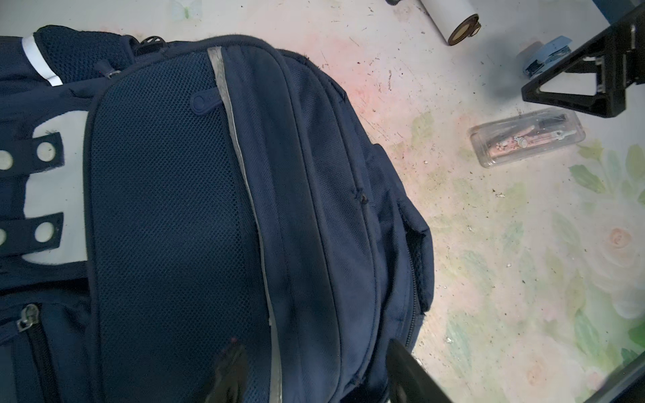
Pushing the bag @ column 209, row 214 from its left side in the image, would it travel toward the edge or the middle of the photo?
Options: the edge | the middle
the middle
If someone accidentally deleted half the image and the part of the bag @ column 209, row 214 survived, which half went, left or right?
Options: right | left
right
